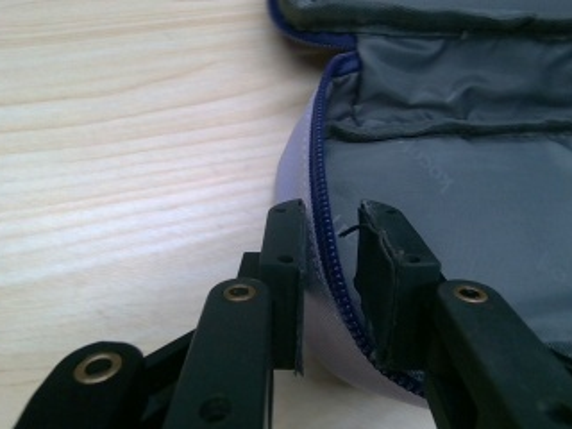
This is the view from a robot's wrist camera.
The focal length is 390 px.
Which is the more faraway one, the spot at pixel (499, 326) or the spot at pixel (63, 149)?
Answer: The spot at pixel (63, 149) is further.
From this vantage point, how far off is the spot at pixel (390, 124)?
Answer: Looks like 167 mm.
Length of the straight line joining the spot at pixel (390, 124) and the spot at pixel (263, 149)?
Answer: Roughly 56 mm in a straight line.
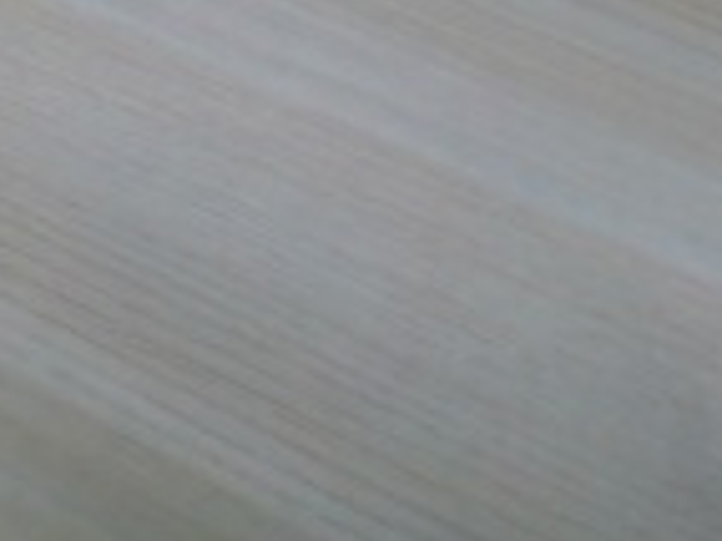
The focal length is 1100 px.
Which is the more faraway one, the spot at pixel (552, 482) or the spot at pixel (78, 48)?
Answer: The spot at pixel (78, 48) is further.
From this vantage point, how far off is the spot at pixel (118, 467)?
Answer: Looks like 133 mm.
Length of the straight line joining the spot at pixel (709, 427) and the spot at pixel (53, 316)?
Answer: Roughly 83 mm in a straight line.
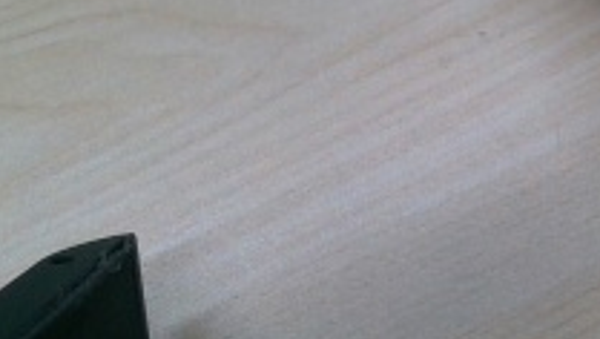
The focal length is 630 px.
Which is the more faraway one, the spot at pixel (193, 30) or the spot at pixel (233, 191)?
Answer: The spot at pixel (193, 30) is further.
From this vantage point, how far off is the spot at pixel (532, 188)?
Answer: Looks like 110 mm.
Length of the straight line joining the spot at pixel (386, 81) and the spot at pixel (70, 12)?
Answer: Roughly 71 mm in a straight line.
